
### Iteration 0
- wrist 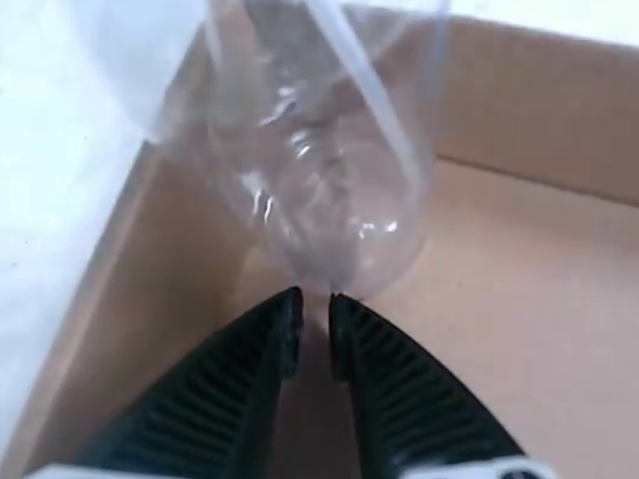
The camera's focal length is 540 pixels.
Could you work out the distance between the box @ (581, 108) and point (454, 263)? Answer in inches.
1.9 inches


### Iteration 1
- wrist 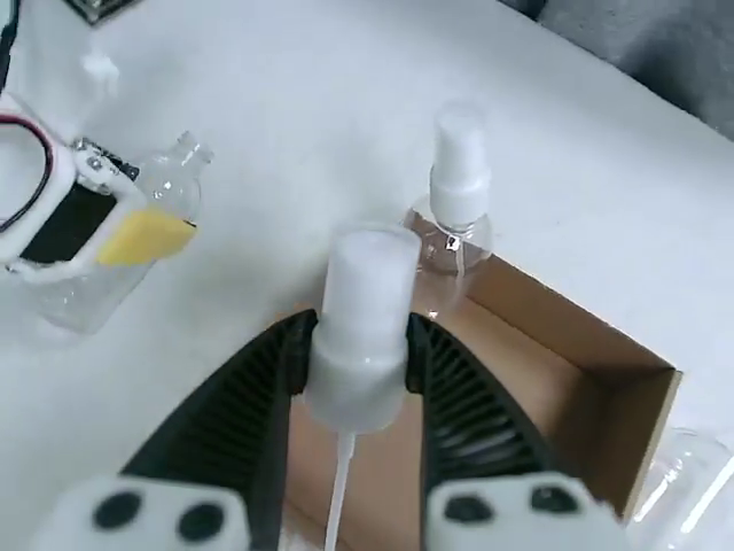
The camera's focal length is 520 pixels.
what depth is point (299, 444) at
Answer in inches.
10.3 inches

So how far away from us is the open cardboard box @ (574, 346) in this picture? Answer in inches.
11.1 inches

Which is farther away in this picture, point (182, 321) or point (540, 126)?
point (540, 126)


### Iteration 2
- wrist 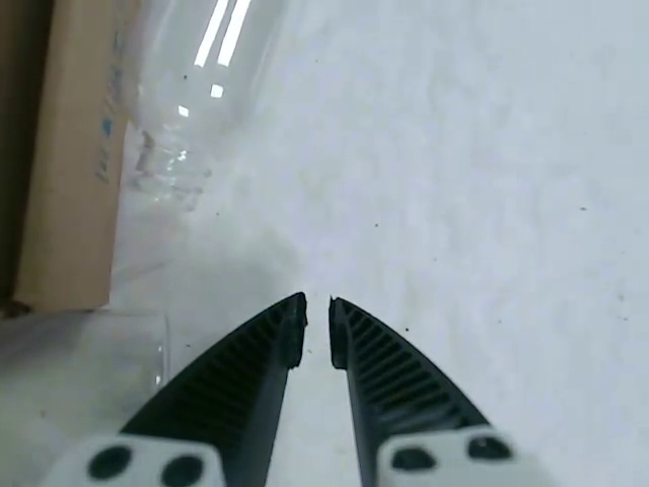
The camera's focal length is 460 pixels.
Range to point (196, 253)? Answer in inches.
7.0 inches


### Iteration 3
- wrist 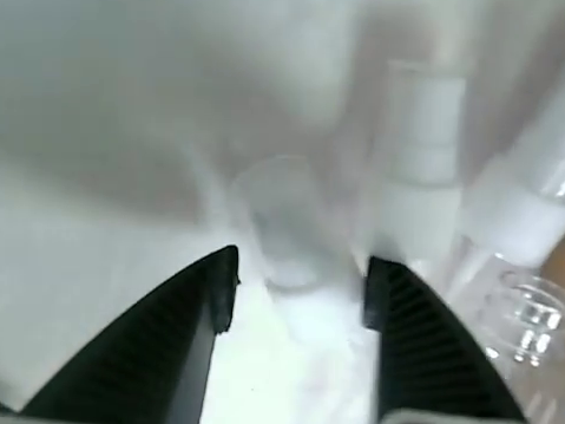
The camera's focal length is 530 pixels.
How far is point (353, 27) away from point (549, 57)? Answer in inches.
2.0 inches

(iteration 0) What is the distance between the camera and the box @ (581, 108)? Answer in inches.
4.5 inches

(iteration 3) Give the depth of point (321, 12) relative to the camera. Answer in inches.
4.8 inches

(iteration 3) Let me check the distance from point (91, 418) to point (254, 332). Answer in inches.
2.8 inches

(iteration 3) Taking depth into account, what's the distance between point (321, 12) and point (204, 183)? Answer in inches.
1.9 inches

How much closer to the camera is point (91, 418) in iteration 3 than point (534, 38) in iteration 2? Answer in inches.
6.0 inches

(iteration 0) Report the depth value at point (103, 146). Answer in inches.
6.5 inches

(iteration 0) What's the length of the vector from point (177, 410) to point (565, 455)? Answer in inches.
3.5 inches

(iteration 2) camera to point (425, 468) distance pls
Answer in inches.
3.0 inches

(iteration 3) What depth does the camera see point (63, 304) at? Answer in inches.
5.5 inches

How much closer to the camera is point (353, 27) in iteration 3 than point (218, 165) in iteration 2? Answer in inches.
2.4 inches

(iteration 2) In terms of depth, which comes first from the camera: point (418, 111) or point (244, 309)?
point (244, 309)

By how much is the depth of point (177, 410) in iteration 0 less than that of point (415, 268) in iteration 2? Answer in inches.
4.5 inches

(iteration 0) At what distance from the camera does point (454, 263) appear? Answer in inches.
5.5 inches

